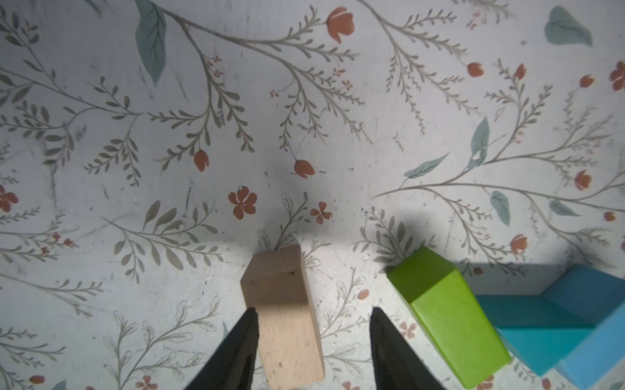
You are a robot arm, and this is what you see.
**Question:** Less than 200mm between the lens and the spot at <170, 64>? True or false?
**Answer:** true

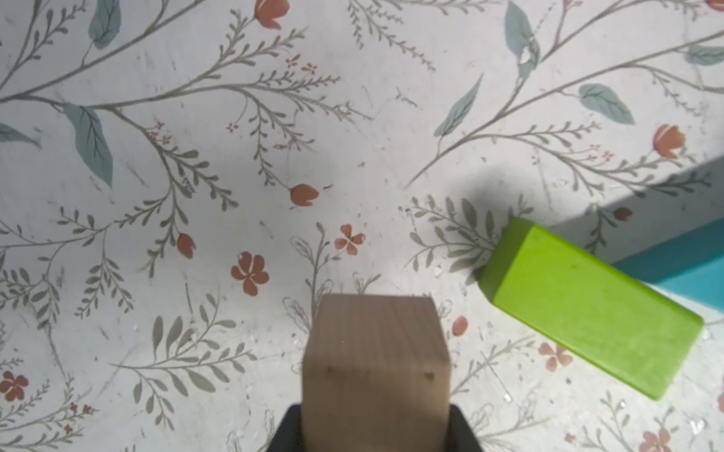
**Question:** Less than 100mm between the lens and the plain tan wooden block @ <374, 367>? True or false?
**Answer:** true

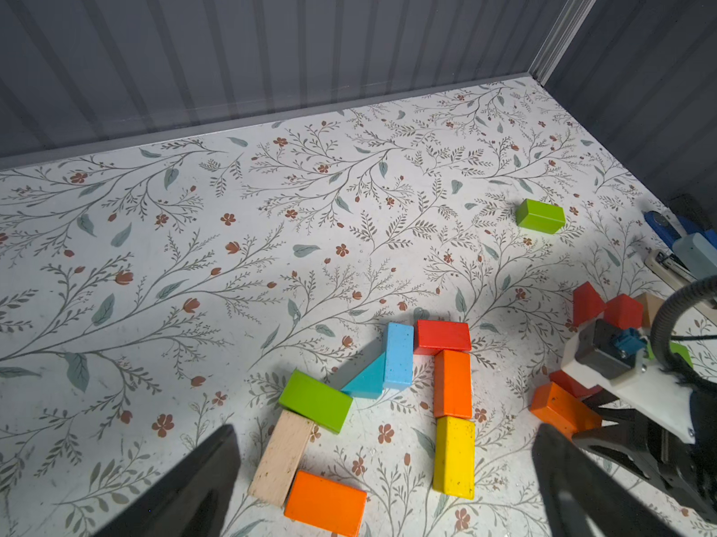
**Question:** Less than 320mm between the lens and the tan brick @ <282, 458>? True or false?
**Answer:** true

